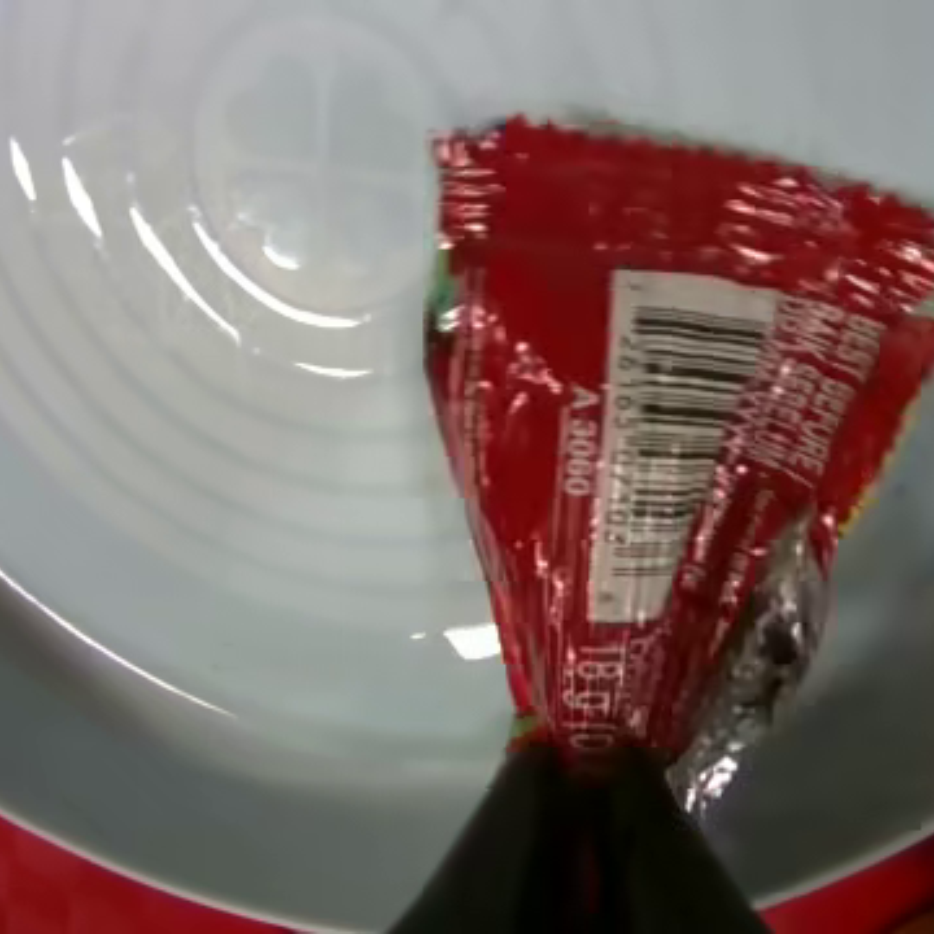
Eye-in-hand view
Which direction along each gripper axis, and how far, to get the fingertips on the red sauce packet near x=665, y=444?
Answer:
Right: 0.9 cm, up: 3.8 cm, forward: 0.5 cm.
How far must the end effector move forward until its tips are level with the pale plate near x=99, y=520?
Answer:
2.7 cm.
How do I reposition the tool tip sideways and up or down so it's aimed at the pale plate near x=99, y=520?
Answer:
Left: 6.5 cm, up: 1.8 cm.
